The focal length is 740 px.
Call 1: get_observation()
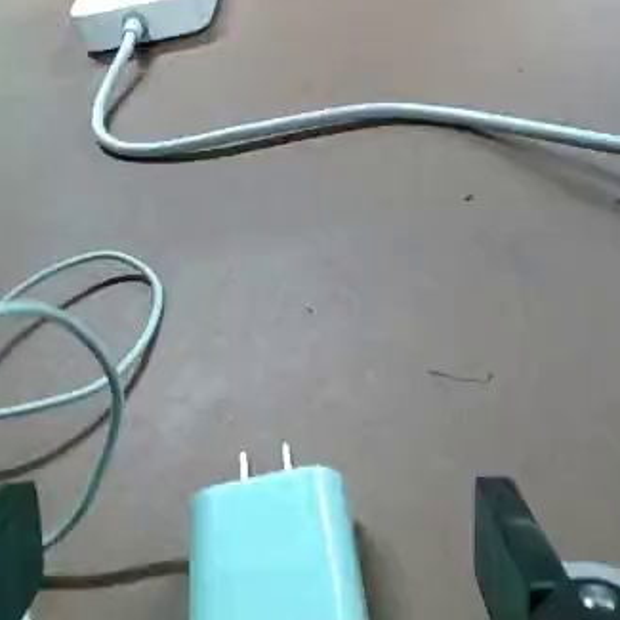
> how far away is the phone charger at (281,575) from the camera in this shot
0.175 m
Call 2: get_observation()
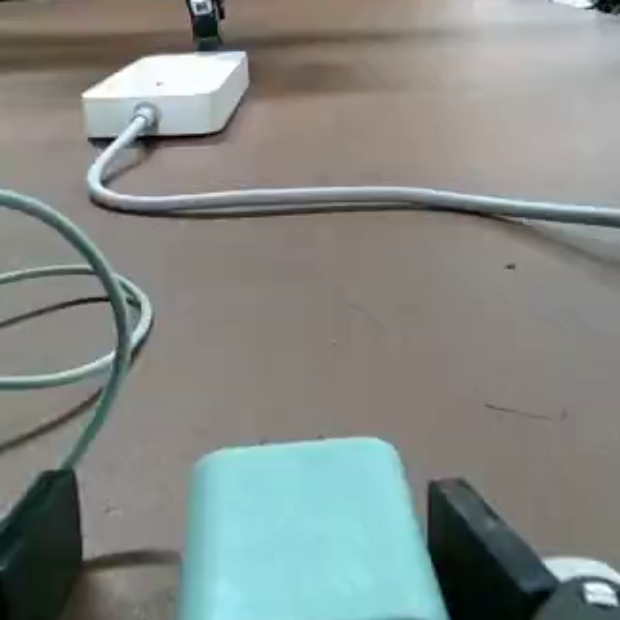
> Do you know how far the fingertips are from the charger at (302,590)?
0.047 m
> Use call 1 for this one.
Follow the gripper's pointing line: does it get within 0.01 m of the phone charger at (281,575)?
nope
